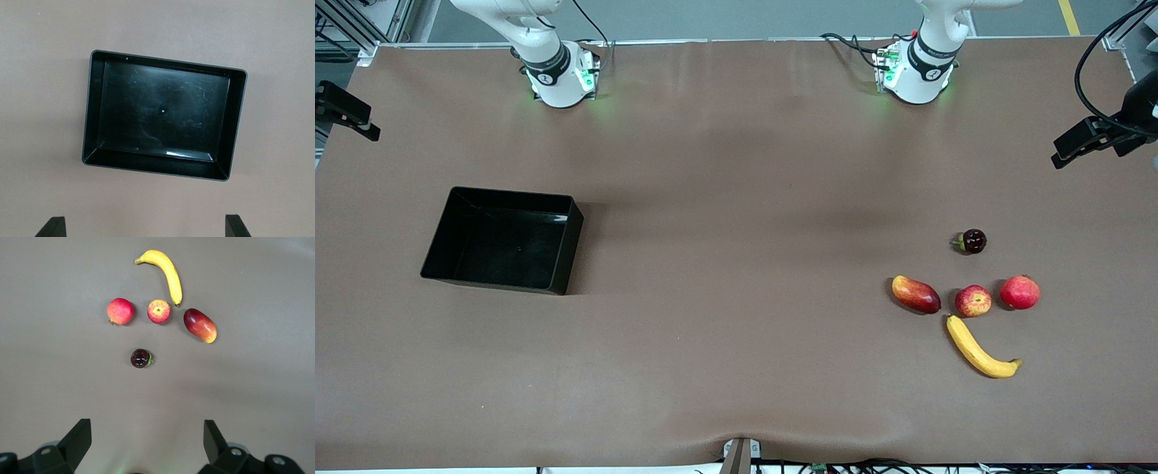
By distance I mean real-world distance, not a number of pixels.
point [110, 43] → point [37, 48] length - 173 mm
true distance point [60, 101] to the empty black box located at [98, 106] - 103 mm
point [209, 81] z-depth - 651 mm
point [151, 40] camera depth - 638 mm
the empty black box located at [98, 106] depth value - 640 mm
point-to-point distance point [209, 81]–point [219, 165] - 205 mm
lens-to-point [37, 48] distance - 646 mm
